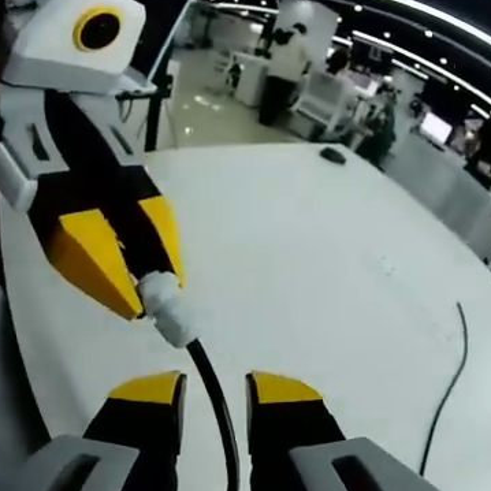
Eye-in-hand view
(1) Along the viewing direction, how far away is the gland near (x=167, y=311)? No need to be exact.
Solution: 4 inches
